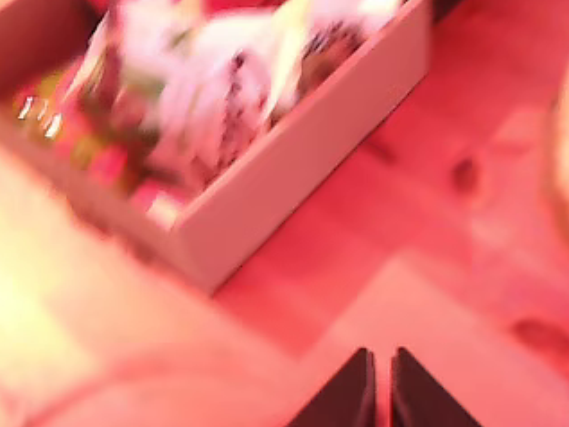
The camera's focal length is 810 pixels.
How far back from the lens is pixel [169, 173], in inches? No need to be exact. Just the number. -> 18
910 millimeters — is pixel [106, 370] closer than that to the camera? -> yes
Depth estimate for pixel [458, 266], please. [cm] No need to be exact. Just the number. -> 42
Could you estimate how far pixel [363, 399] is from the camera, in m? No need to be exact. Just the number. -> 0.11
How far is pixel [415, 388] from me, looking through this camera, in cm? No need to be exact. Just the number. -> 11
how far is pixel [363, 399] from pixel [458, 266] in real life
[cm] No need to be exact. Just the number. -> 32
